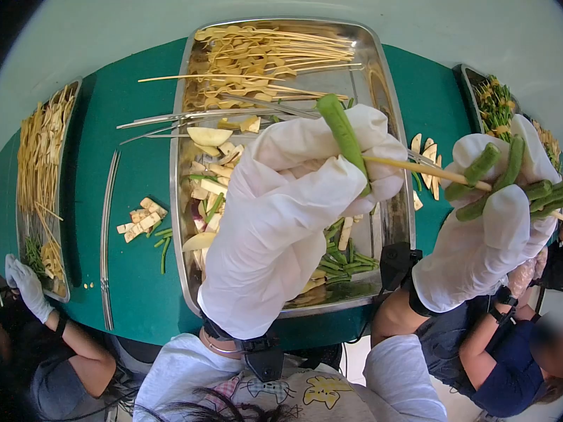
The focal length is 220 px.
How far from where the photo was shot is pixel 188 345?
9.06 inches

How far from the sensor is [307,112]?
0.944ft

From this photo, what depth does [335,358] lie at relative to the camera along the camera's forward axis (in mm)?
439

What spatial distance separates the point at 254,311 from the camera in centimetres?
12.8

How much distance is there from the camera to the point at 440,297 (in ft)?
0.431

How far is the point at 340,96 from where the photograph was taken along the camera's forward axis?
1.046 ft

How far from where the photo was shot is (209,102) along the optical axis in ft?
0.974
